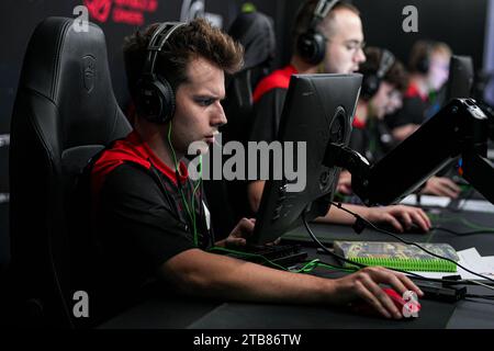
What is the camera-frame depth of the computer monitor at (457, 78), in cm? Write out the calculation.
Edge pixels: (454, 55), (448, 102)
Real span across the view ≈ 14.9 cm
Span in pixels = √((454 − 448)² + (102 − 55)²) = 47 px
Focal length ≈ 690 px
Distance = focal length × real span ÷ span in pixels = 690 × 14.9 ÷ 47 = 218.7 cm
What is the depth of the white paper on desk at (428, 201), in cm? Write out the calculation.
Edge pixels: (403, 199), (450, 203)
Real span across the view ≈ 15.9 cm
Span in pixels = √((450 − 403)² + (203 − 199)²) = 47 px
Distance = focal length × real span ÷ span in pixels = 690 × 15.9 ÷ 47 = 233.4 cm
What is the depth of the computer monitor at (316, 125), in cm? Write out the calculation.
Edge pixels: (316, 74), (277, 239)
Real span across the view ≈ 30.1 cm
Span in pixels = √((316 − 277)² + (239 − 74)²) = 170 px
Distance = focal length × real span ÷ span in pixels = 690 × 30.1 ÷ 170 = 122.2 cm
